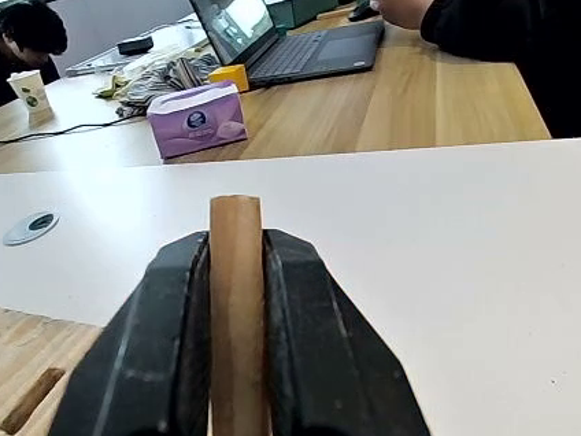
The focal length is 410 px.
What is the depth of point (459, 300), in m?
0.237
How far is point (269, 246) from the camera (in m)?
0.089
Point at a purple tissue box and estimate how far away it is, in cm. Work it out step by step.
Location: (192, 119)
Edges: (153, 130), (240, 108)
Span in pixels = sqrt((240 - 153)^2 + (130 - 108)^2) = 90 px
Physical span ≈ 11.7 cm
Distance = focal length * physical span / span in pixels = 410 * 11.7 / 90 = 53.3 cm
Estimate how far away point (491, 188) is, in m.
0.315
